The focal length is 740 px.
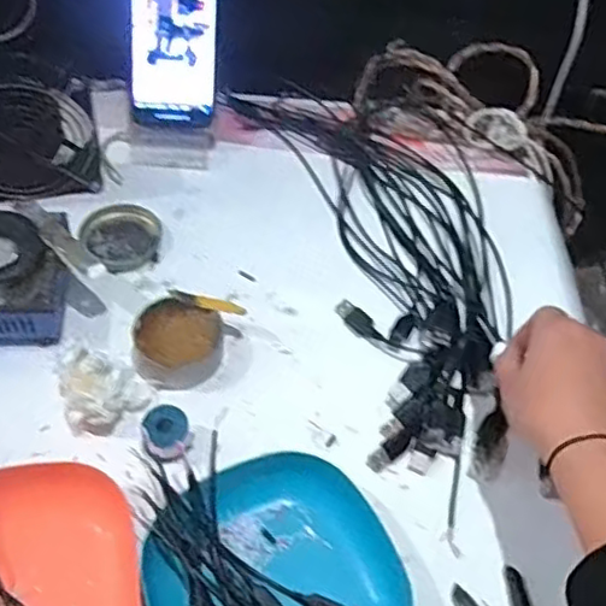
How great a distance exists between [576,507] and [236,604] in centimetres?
19.5

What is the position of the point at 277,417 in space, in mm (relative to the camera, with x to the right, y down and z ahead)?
(-18, 80, 520)

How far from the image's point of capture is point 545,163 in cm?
69.3

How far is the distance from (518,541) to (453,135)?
1.265 ft

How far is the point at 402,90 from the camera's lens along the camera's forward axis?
718 millimetres

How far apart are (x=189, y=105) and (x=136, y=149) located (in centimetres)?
6.4

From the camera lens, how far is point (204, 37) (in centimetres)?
63.6

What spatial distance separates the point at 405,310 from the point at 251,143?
0.226m

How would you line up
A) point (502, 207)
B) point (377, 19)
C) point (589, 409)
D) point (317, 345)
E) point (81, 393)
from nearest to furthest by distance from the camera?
point (589, 409) → point (81, 393) → point (317, 345) → point (502, 207) → point (377, 19)

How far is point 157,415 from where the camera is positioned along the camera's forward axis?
48.1 cm

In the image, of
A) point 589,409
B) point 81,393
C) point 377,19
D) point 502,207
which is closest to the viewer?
point 589,409

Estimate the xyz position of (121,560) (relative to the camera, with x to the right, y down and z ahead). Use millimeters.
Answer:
(-104, 147, 420)

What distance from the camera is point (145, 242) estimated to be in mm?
601

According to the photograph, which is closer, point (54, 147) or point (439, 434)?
point (439, 434)

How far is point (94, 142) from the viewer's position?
24.64 inches

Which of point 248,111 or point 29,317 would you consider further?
point 248,111

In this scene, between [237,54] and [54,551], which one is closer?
[54,551]

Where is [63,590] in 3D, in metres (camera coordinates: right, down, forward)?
(-0.137, 0.165, 0.421)

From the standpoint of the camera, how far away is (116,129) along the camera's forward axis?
0.674m

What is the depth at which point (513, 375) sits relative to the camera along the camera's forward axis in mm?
465

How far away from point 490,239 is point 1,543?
430mm

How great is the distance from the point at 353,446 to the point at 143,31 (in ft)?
1.299

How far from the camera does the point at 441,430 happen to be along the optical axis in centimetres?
51.1
